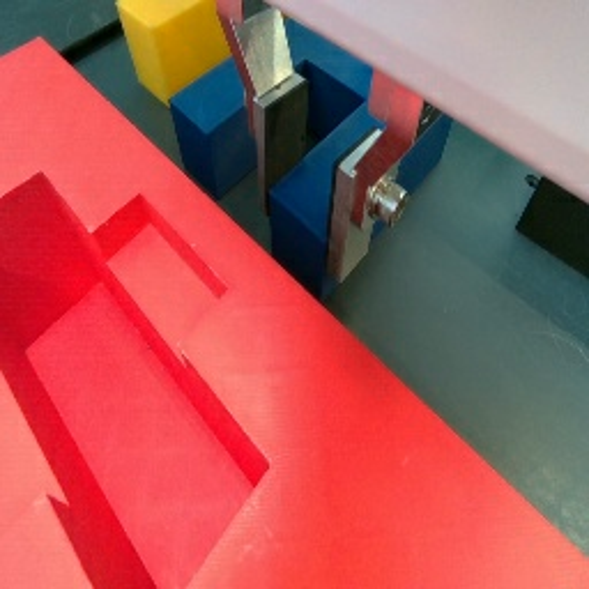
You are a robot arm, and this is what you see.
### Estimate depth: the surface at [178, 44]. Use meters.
Around 0.206 m

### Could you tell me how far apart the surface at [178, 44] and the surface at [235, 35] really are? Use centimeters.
Around 10.0 cm

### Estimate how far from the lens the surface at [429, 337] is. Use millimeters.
Around 147 mm

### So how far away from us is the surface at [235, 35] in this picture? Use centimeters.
Around 12.5 cm

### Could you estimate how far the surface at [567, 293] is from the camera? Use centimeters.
Around 15.5 cm

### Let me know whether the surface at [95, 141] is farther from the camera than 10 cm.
Yep

